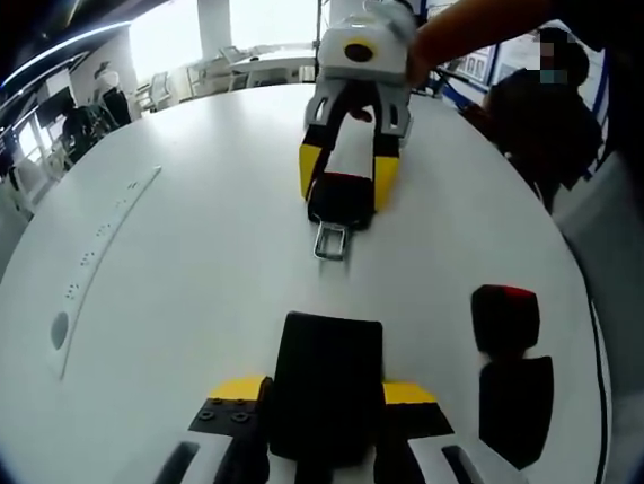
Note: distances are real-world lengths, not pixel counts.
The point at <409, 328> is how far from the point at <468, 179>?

It comes to 21.9 centimeters.

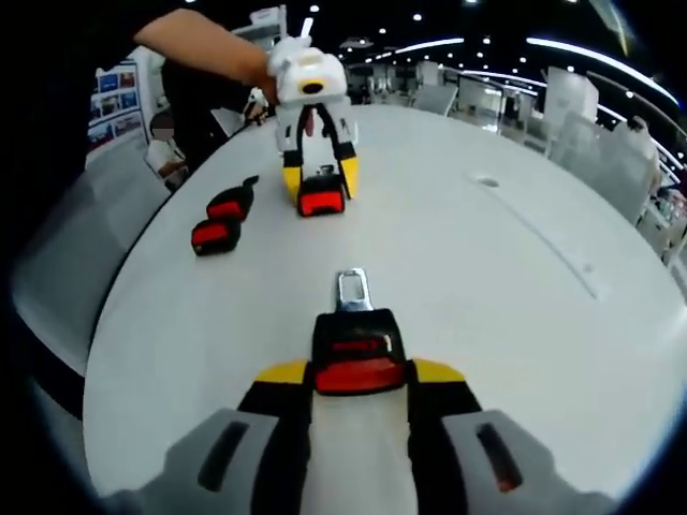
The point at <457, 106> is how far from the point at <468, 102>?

It comes to 33.5 centimeters.

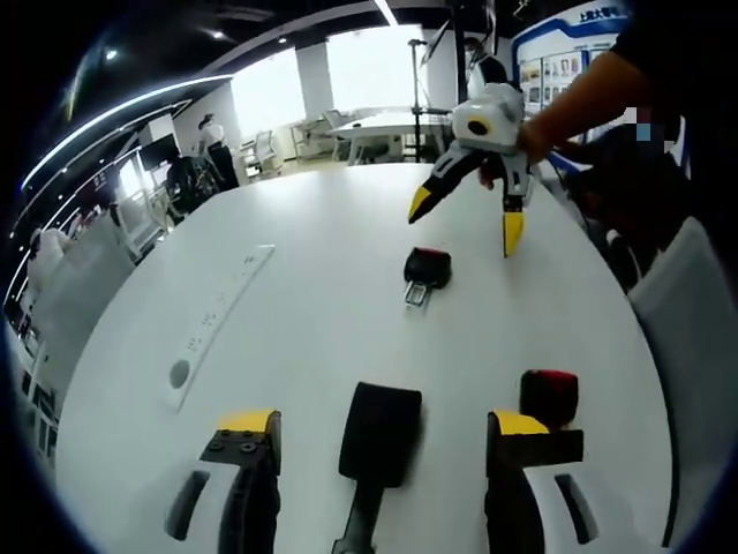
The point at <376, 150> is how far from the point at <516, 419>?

It comes to 289.2 centimeters.

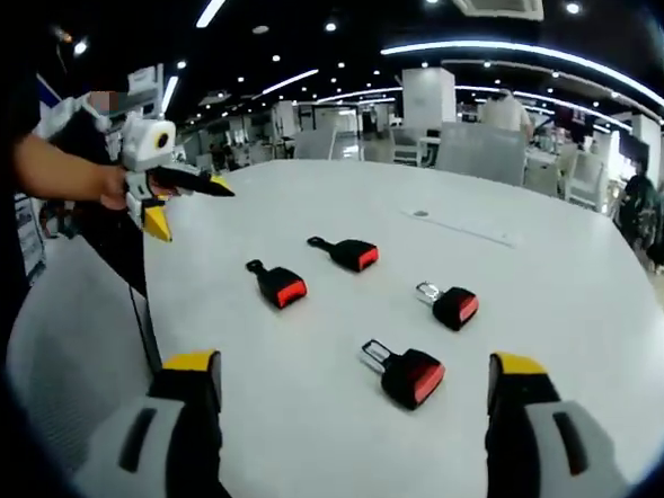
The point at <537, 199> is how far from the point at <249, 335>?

It comes to 98.7 centimeters.

